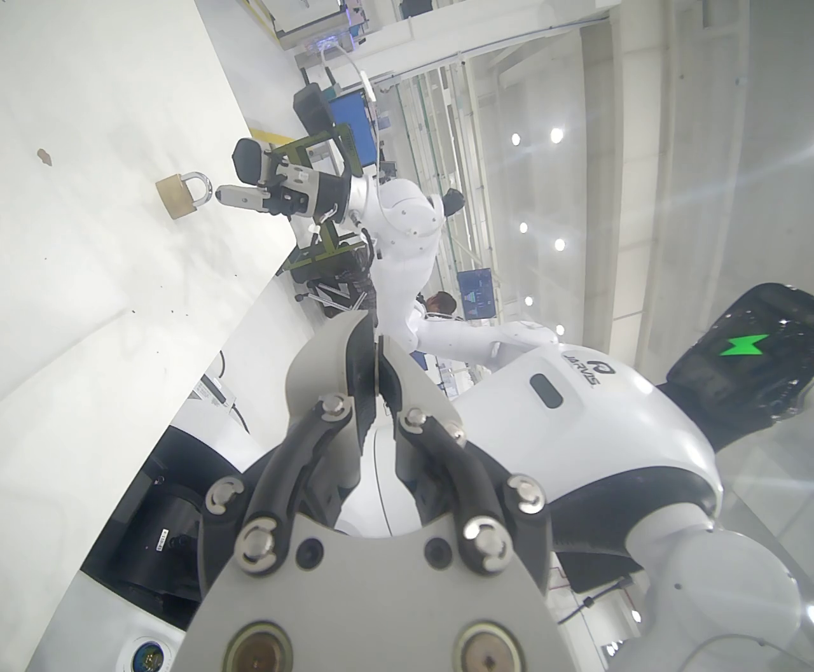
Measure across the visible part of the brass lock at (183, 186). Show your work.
True size ~ 4.4 cm
Opposite edges: (178, 174), (194, 210)
Apparent size = sqrt((194 - 178)**2 + (210 - 174)**2) = 39 px
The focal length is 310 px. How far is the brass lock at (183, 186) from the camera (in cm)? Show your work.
Depth = focal length * true size / apparent size = 310 * 4.4 / 39 = 35.0 cm
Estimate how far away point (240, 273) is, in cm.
49.3
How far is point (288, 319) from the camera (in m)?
2.100
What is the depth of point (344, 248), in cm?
202.1
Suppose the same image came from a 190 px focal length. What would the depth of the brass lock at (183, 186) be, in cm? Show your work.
Depth = focal length * true size / apparent size = 190 * 4.4 / 39 = 21.4 cm
